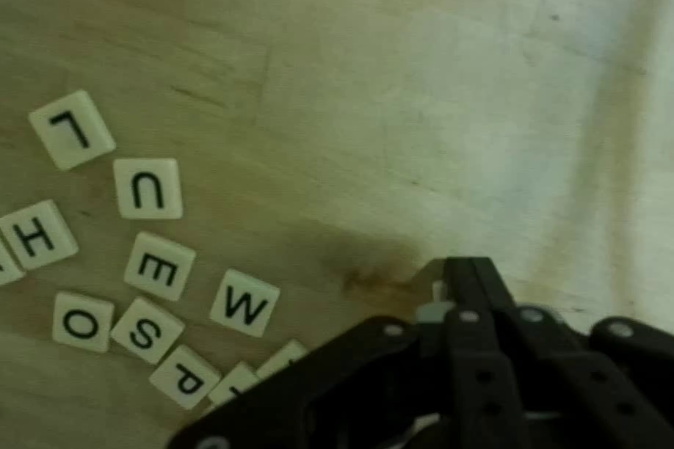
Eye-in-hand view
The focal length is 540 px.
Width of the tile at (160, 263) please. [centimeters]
1.9 centimeters
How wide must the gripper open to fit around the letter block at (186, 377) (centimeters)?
1.9 centimeters
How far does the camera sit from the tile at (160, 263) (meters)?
0.173 meters
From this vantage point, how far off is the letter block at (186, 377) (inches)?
7.4 inches
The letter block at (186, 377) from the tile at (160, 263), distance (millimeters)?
43 millimeters
